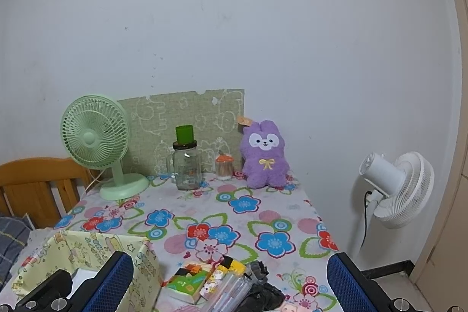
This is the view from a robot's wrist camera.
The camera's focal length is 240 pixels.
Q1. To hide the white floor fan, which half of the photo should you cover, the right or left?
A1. right

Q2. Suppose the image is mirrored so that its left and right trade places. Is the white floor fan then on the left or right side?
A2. left

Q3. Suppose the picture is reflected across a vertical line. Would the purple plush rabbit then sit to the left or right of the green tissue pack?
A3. left

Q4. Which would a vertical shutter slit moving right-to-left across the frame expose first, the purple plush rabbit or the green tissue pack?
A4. the purple plush rabbit

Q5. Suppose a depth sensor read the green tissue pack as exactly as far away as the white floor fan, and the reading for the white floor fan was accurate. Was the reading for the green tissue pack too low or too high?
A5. too high

